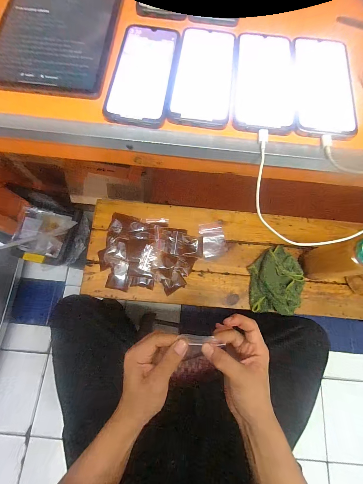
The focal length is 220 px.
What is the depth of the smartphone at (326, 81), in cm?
30.1
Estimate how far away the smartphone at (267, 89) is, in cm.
29.9
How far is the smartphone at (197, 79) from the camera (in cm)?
30.1
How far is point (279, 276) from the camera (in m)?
0.574
